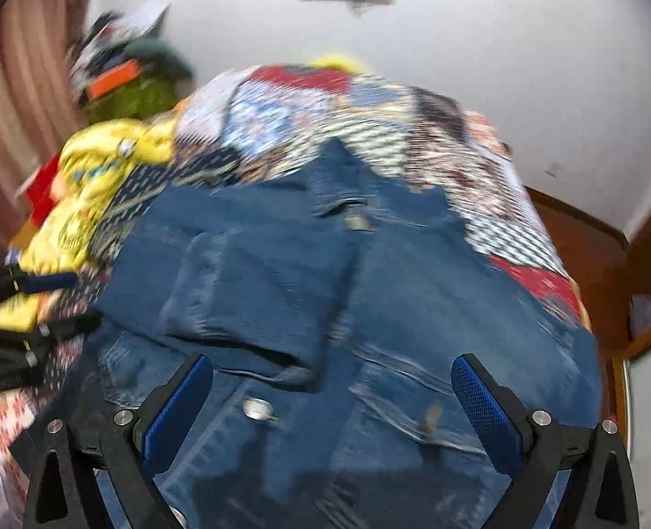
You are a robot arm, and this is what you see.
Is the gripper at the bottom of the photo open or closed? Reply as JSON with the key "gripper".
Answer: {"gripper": "open"}
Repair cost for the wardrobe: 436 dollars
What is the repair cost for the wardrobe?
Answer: The repair cost for the wardrobe is 436 dollars.
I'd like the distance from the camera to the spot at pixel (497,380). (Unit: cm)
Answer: Somewhere near 19.4 centimeters.
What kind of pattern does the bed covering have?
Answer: It has a patchwork pattern of differently printed pieces.
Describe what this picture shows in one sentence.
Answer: A gripper with blue-padded fingers reaches toward a blue denim garment lying on a bed with a patchwork cover, with a yellow cloth to the left.
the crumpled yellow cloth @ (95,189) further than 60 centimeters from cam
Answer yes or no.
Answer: no
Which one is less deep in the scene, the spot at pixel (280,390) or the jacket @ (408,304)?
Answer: The nearer one is the spot at pixel (280,390).
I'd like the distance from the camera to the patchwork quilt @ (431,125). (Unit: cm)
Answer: Around 48.1 centimeters.
